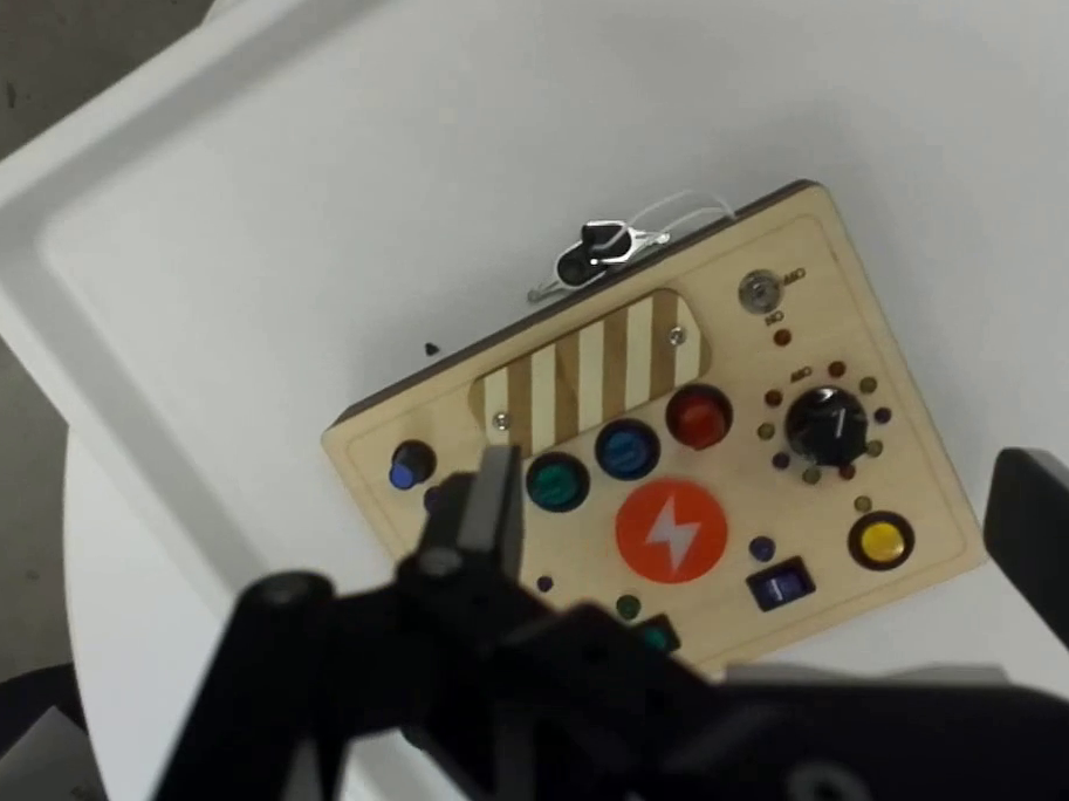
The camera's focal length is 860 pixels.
Width-wise, the orange button at (x=669, y=518) comes in at 39 mm.
The estimated depth of the orange button at (x=669, y=518) from the camera is 304 mm.
